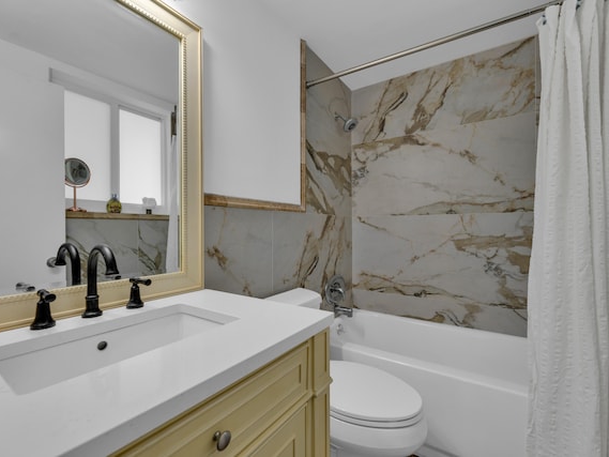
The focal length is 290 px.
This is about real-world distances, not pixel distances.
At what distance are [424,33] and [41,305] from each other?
2.15 meters

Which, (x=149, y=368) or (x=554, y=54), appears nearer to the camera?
(x=149, y=368)

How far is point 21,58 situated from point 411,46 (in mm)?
1926

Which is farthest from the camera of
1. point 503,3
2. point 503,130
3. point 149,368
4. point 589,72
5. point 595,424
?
point 503,130

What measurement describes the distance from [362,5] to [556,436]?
80.6 inches

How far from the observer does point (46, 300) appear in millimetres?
694

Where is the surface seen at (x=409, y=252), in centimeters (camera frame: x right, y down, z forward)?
(76, 17, 211)

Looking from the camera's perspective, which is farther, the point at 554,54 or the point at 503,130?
the point at 503,130

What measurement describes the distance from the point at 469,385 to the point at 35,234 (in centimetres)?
160

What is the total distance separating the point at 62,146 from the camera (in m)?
0.80

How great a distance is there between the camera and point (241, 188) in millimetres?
1338

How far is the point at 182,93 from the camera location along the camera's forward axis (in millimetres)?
1091

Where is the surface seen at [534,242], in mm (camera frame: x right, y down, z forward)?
(967, 58, 1221)

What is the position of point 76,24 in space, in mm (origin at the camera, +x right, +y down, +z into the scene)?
(-645, -579, 847)

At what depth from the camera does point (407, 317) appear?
6.90 feet

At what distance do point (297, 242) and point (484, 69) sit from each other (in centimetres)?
161

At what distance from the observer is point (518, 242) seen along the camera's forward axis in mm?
1741

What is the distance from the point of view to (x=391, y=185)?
218 centimetres

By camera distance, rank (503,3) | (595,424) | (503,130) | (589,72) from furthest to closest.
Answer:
1. (503,130)
2. (503,3)
3. (589,72)
4. (595,424)

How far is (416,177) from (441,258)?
0.59 metres

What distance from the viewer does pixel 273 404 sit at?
2.06ft

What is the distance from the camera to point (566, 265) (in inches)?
43.6

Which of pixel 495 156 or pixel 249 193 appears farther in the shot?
pixel 495 156
